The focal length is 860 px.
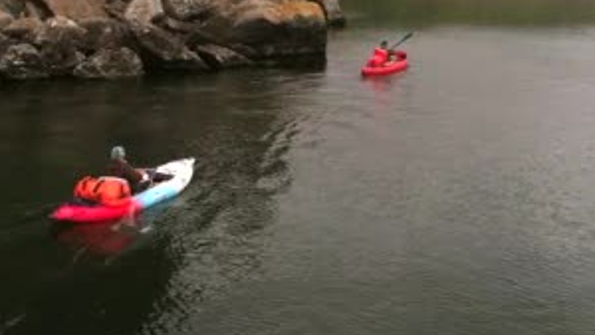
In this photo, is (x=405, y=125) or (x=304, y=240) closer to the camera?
(x=304, y=240)

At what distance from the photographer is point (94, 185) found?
33032 mm

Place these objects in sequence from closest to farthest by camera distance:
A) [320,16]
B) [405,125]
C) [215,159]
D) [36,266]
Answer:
[36,266] → [215,159] → [405,125] → [320,16]

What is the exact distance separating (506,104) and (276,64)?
22.3 meters

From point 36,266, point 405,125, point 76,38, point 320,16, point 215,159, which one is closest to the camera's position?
point 36,266

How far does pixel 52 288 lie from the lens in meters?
27.8

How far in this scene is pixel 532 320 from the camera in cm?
2578

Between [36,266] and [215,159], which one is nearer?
[36,266]

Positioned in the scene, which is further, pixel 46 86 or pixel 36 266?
pixel 46 86

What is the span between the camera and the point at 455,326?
25.4 meters

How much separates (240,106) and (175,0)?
61.2ft

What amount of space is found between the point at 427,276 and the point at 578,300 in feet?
16.5

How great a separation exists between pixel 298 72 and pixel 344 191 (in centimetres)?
3342

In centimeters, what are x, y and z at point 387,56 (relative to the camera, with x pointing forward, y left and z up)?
(7244, -767, 943)

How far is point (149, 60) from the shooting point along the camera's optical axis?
67474 mm

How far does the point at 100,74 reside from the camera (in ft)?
208

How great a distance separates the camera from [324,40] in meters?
77.4

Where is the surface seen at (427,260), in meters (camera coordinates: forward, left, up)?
(30.40, -4.62, -3.31)

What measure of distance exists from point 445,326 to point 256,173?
55.4 ft

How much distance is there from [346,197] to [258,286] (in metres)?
9.99

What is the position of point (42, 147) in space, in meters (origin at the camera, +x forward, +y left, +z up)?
(43.67, 12.47, 1.00)

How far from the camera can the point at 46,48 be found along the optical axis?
61331 mm

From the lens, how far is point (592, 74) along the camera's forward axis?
7353 cm
